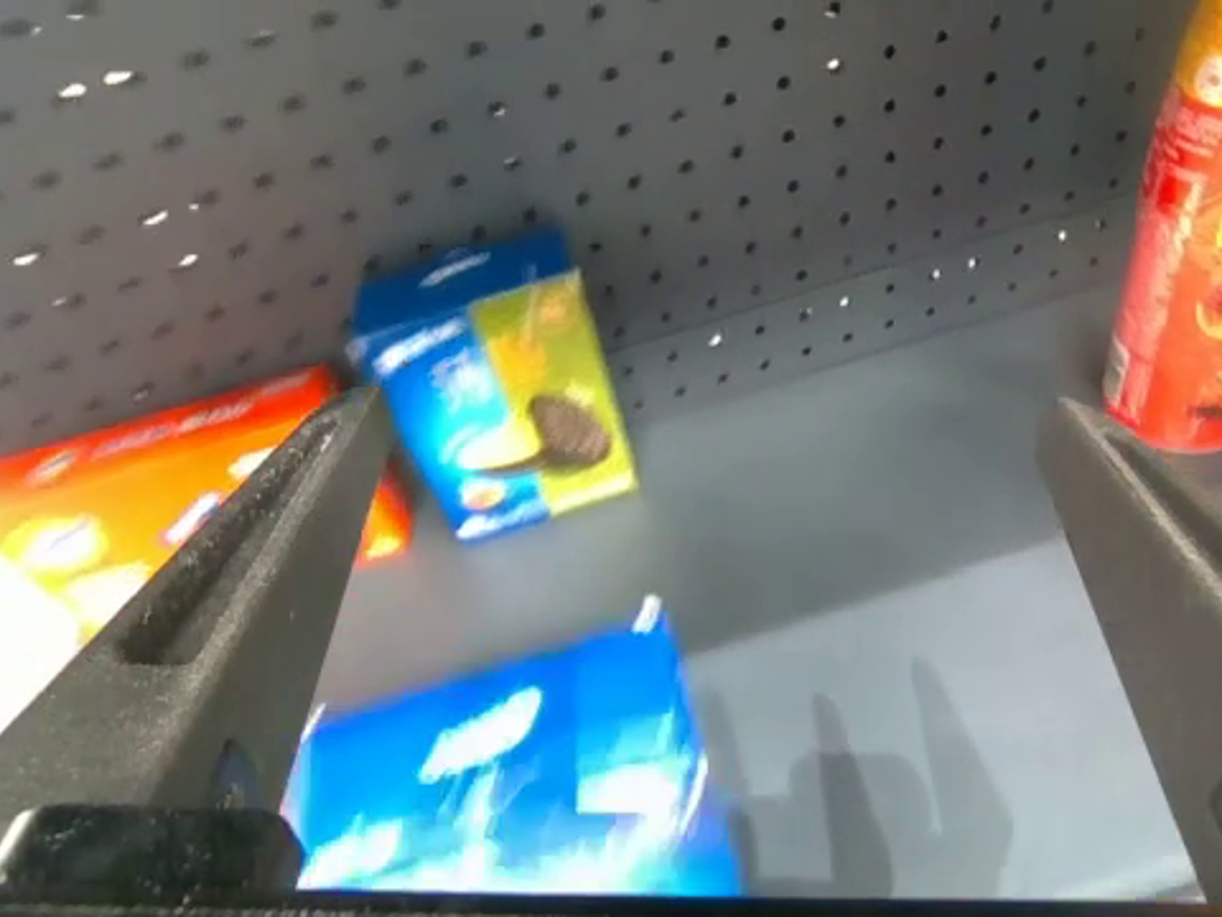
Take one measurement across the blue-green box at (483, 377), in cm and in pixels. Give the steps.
Physical size ≈ 14.1 cm
Opposite edges: (447, 252), (527, 524)
Apparent size = √((527 − 447)² + (524 − 252)²) = 284 px
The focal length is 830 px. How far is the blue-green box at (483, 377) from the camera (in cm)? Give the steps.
Distance = focal length × physical size ÷ apparent size = 830 × 14.1 ÷ 284 = 41.2 cm
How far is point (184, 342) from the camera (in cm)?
38.2
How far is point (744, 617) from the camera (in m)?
0.378
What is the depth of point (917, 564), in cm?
38.5
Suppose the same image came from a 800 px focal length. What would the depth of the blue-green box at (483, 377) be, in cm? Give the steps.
Distance = focal length × physical size ÷ apparent size = 800 × 14.1 ÷ 284 = 39.7 cm
